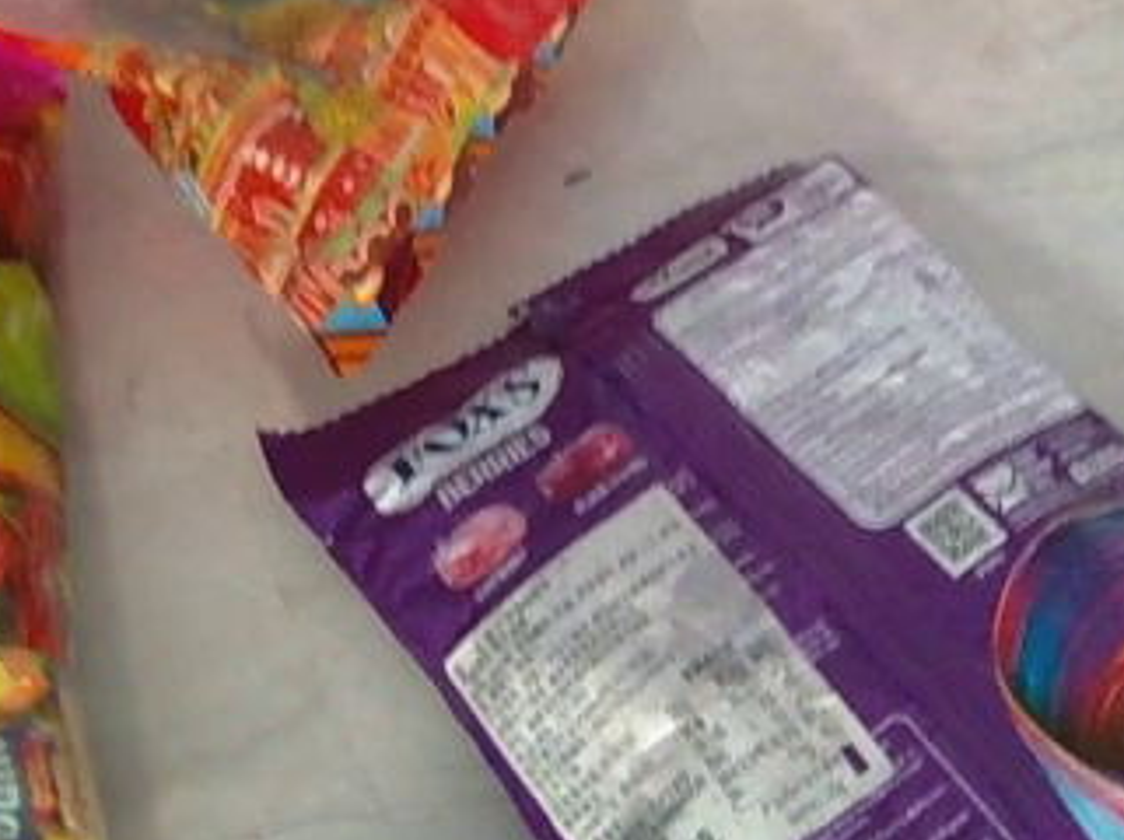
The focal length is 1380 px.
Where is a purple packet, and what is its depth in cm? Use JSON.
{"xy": [793, 589], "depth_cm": 22.2}
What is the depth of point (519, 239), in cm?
31.2
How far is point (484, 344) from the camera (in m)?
0.296
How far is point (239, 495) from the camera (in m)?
0.282
